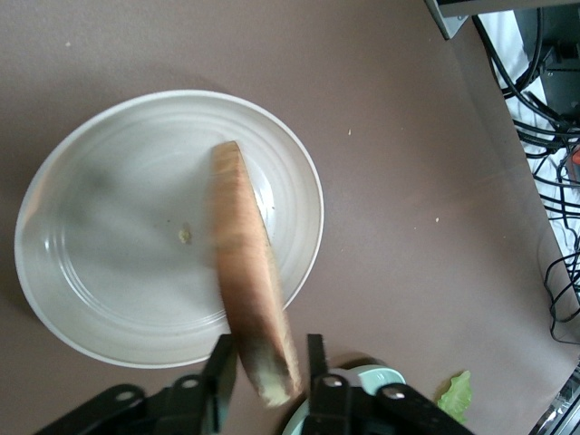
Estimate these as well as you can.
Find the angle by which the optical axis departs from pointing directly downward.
37°
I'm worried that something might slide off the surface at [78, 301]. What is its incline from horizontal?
30°
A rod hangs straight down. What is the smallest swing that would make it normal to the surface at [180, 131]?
12°
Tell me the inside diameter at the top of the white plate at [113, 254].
8 inches
